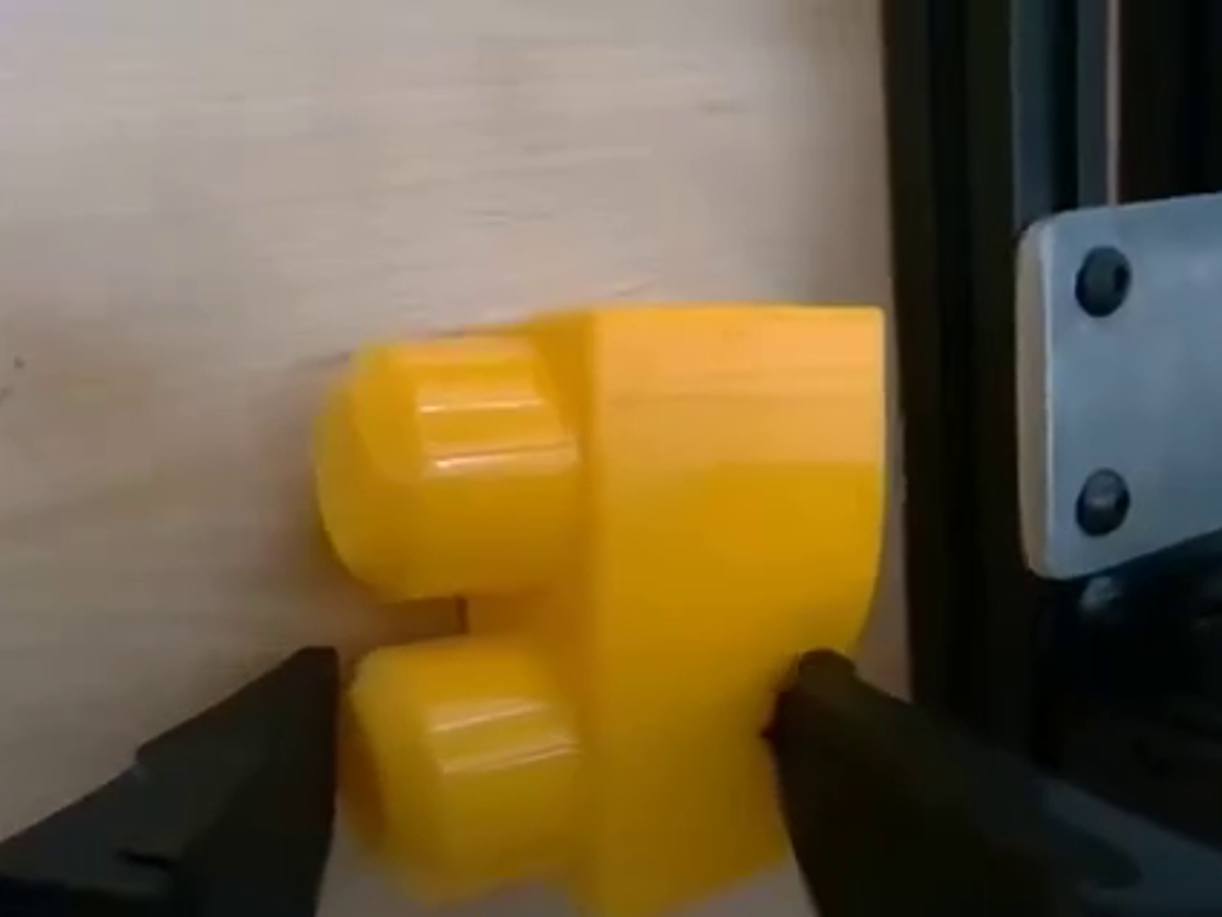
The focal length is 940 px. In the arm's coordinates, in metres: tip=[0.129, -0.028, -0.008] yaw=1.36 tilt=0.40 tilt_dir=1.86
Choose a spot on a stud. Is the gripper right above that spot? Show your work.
Stud: pixel (422, 762)
Spot straight below the gripper: (567, 682)
Error right in the image ≈ -0.023 m
Error up in the image ≈ 0.000 m
Image right, in the arm's axes = (cos(yaw), sin(yaw)) = (cos(1.36), sin(1.36)) = (0.209, 0.978)
Image up, in the arm's axes = (-sin(yaw), cos(yaw)) = (-0.978, 0.209)
Move = error right × image right + error up × image up = -0.023 × (0.209, 0.978) + 0.000 × (-0.978, 0.209) = (-0.005, -0.022) m
Target = tip + move = (0.129, -0.028) + (-0.005, -0.022) = (0.124, -0.050) m
Distance to move = √((-0.005)² + (-0.022)²) = 0.023 m
Lined up (within 0.02 m)? 0.023 ≥ 0.02, so no
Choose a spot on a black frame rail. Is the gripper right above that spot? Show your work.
Black frame rail: pixel (995, 289)
Spot straight below the gripper: (567, 682)
Error right in the image ≈ 0.055 m
Error up in the image ≈ 0.045 m
Image right, in the arm's axes = (cos(yaw), sin(yaw)) = (cos(1.36), sin(1.36)) = (0.209, 0.978)
Image up, in the arm's axes = (-sin(yaw), cos(yaw)) = (-0.978, 0.209)
Move = error right × image right + error up × image up = 0.055 × (0.209, 0.978) + 0.045 × (-0.978, 0.209) = (-0.033, 0.063) m
Target = tip + move = (0.129, -0.028) + (-0.033, 0.063) = (0.096, 0.035) m
Distance to move = √((-0.033)² + 0.063²) = 0.071 m
Lined up (within 0.02 m)? 0.071 ≥ 0.02, so no
